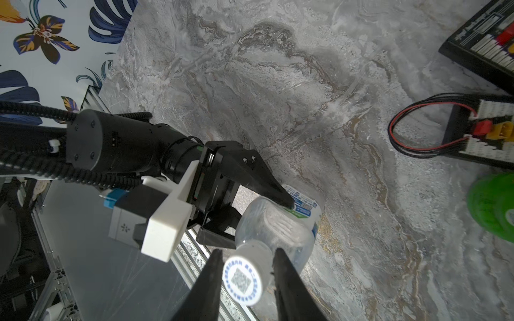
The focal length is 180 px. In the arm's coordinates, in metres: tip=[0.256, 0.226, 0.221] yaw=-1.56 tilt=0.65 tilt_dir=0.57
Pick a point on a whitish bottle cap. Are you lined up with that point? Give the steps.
Whitish bottle cap: pixel (247, 269)
Going straight down, the gripper lands at: (263, 244)
Gap right in the picture ≈ -0.006 m
Gap up in the picture ≈ -0.009 m
Picture right, in the arm's axes = (cos(yaw), sin(yaw)) = (cos(-1.56), sin(-1.56)) = (0.011, -1.000)
Picture up, in the arm's axes = (-sin(yaw), cos(yaw)) = (1.000, 0.011)
Move = gap right × picture right + gap up × picture up = -0.006 × (0.011, -1.000) + (-0.009) × (1.000, 0.011) = (-0.009, 0.006) m
Target = tip + move = (0.256, 0.226) + (-0.009, 0.006) = (0.247, 0.232) m
Distance to move = √((-0.009)² + 0.006²) = 0.011 m
Lined up (within 0.02 m)? 0.011 < 0.02, so yes
